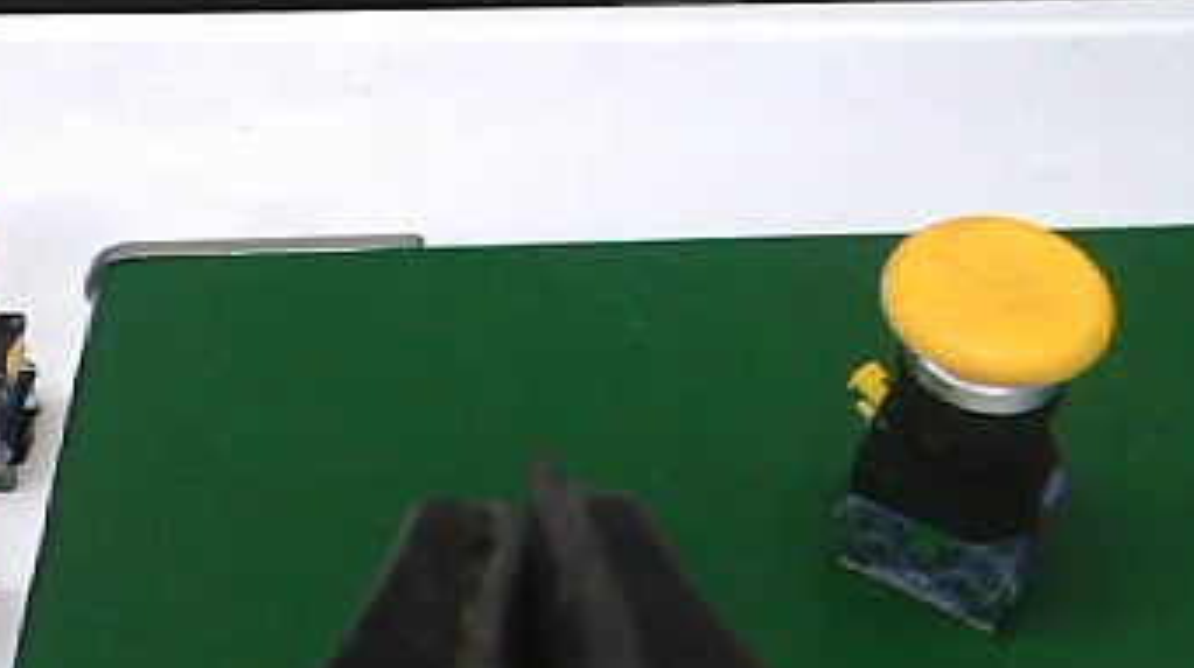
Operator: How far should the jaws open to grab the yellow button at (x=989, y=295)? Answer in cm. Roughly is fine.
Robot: 4 centimetres
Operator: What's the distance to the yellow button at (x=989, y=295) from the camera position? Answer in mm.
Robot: 298 millimetres
